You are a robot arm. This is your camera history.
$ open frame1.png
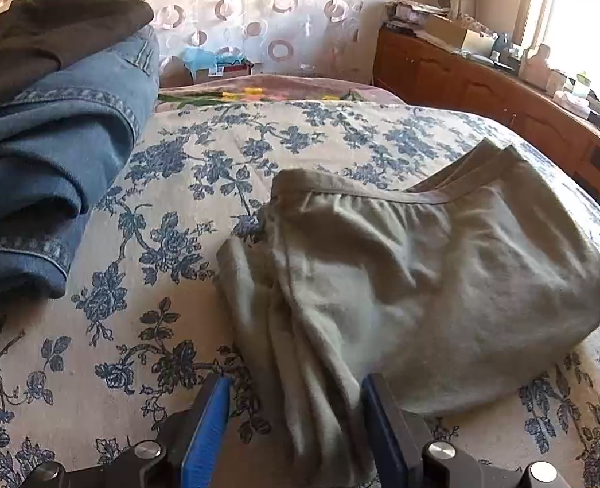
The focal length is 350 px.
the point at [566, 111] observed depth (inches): 41
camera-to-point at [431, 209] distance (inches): 7
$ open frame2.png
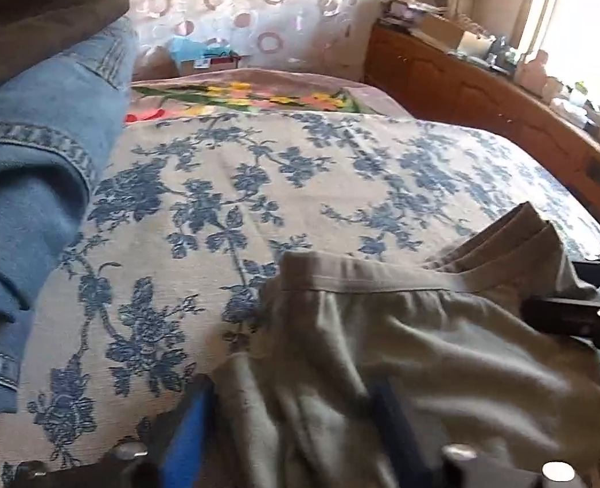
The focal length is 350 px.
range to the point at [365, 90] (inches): 53
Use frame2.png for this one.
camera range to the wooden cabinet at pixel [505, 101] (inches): 49
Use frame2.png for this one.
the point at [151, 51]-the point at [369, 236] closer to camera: point at [369, 236]
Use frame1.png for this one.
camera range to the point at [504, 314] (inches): 5
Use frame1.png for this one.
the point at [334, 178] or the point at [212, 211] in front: point at [334, 178]
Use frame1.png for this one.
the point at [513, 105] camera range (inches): 49
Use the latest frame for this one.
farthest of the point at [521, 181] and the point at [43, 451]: point at [521, 181]
